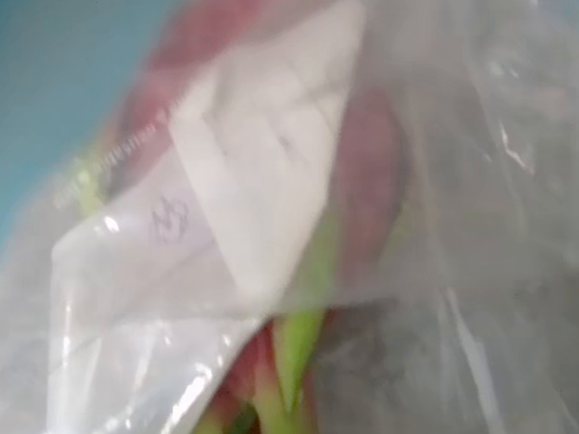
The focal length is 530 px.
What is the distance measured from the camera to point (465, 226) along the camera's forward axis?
0.196m

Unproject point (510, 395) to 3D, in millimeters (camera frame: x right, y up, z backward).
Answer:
(64, -50, -170)

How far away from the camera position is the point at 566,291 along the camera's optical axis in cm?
18.2

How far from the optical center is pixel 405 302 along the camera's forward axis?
0.609 feet

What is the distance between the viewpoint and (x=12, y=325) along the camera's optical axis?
0.647ft

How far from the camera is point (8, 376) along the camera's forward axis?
0.187 m

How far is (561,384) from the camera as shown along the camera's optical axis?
0.557 ft

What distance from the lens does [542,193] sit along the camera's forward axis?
7.80 inches

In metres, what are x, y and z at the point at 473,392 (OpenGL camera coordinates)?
(0.054, -0.051, -0.171)

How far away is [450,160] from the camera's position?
0.208 metres

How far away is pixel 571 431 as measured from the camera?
0.164 metres
